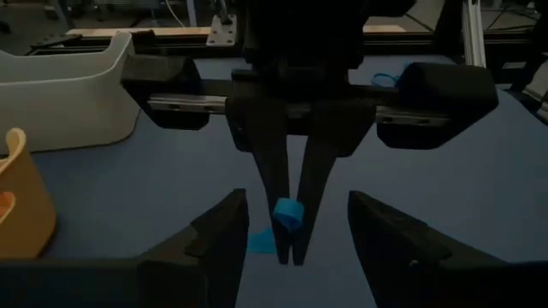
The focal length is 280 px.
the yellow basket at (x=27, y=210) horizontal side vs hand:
Left.
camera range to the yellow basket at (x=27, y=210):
18.2 cm.
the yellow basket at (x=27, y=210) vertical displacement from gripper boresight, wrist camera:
Down by 4.0 cm.
